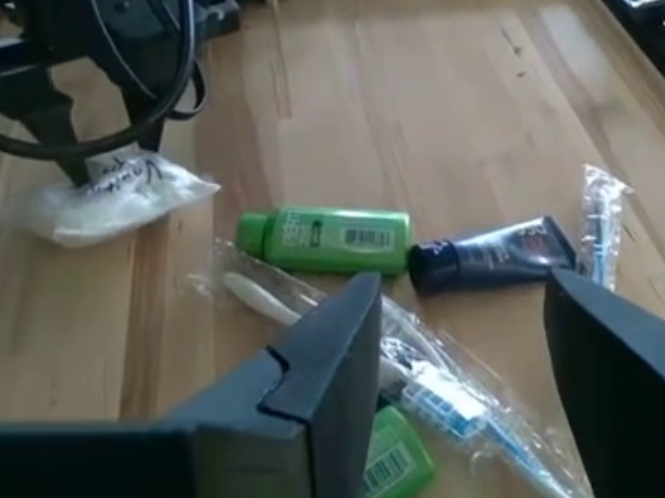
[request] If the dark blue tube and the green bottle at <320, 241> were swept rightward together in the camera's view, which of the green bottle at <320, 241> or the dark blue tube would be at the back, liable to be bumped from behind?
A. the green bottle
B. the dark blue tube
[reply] A
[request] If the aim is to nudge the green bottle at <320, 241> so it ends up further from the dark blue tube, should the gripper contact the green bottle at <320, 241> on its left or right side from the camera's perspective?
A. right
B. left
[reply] A
